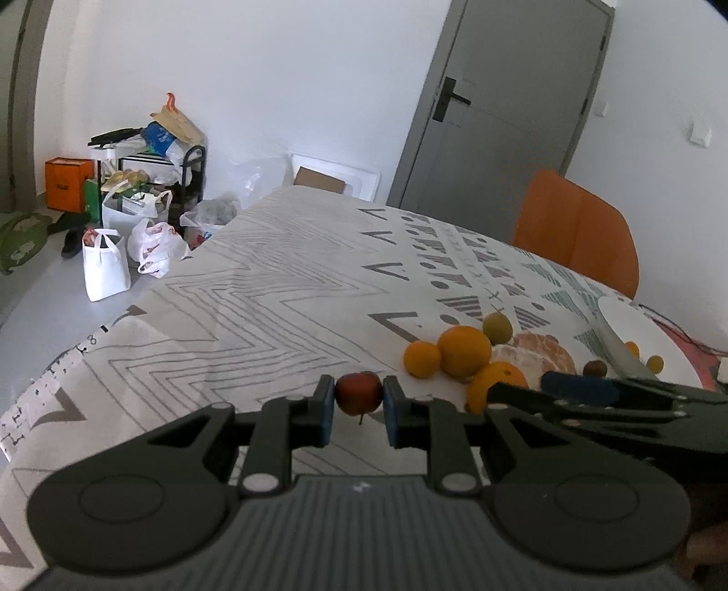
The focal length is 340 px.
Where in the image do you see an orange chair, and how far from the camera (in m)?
[578,232], 0.770 m

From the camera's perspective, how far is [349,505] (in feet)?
0.176

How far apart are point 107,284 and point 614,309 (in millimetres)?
1547

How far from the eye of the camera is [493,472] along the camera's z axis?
8.0 centimetres

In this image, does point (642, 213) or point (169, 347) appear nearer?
point (169, 347)

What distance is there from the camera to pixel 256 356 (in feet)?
0.628

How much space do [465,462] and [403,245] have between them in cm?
33.6

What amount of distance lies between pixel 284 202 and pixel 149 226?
118.2cm

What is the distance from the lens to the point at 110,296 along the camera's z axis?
3.852 feet

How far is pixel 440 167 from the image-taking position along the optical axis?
1.556m

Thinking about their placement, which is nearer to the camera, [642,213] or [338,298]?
[338,298]

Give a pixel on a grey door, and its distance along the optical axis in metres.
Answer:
[496,105], 1.358 metres

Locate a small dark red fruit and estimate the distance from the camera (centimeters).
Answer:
(358, 393), 13.4 centimeters

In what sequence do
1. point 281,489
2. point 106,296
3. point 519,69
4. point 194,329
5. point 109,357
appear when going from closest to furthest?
1. point 281,489
2. point 109,357
3. point 194,329
4. point 106,296
5. point 519,69

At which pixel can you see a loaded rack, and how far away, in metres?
(146, 182), 1.421 metres

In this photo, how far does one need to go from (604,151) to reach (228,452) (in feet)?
5.915

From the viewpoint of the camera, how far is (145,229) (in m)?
1.197

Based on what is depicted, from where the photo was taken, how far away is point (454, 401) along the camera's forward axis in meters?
0.207

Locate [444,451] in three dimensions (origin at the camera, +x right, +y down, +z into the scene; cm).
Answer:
(1.9, 3.4, 7.2)

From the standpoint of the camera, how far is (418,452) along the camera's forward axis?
0.548 ft

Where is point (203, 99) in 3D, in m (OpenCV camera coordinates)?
(-0.816, -1.058, 1.370)
